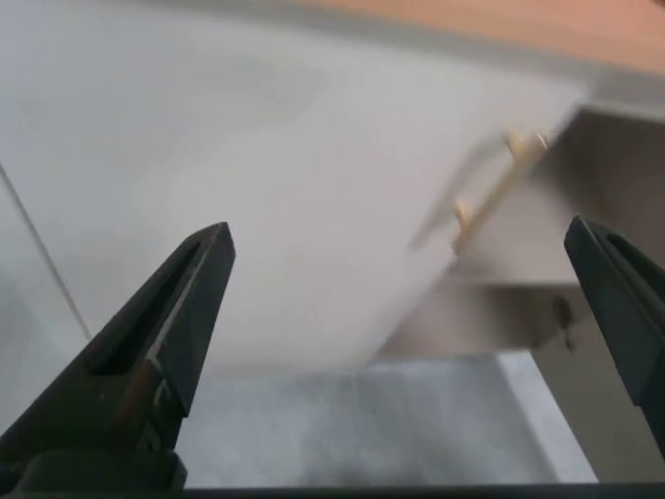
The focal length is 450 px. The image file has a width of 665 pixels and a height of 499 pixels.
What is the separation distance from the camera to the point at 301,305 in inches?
21.33

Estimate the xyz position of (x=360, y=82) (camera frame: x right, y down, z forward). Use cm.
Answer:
(1.7, -9.6, 25.9)

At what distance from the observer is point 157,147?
0.896ft

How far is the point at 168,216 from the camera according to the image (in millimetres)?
338

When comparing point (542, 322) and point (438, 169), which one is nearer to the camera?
point (438, 169)

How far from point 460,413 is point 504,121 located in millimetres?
763

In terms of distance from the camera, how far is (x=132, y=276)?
16.11 inches

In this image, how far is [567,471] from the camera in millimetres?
904

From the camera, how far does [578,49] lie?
0.229 metres

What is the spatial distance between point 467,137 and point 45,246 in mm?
316

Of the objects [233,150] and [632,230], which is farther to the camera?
[632,230]

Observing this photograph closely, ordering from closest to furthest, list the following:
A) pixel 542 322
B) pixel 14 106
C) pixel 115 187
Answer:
pixel 14 106 < pixel 115 187 < pixel 542 322

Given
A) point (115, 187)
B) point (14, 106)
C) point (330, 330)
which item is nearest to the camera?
point (14, 106)

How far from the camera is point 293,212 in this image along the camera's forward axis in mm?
369

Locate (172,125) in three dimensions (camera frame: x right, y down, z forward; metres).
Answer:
(-0.088, -0.069, 0.260)

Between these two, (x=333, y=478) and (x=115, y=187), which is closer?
(x=115, y=187)

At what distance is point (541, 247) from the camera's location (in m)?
0.660

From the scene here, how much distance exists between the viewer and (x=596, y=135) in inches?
29.55

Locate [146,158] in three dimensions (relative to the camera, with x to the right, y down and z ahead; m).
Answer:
(-0.111, -0.054, 0.280)

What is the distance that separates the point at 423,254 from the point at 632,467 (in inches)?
22.67

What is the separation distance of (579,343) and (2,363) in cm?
80.8

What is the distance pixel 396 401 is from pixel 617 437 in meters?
0.397

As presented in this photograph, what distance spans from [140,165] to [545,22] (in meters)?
0.239
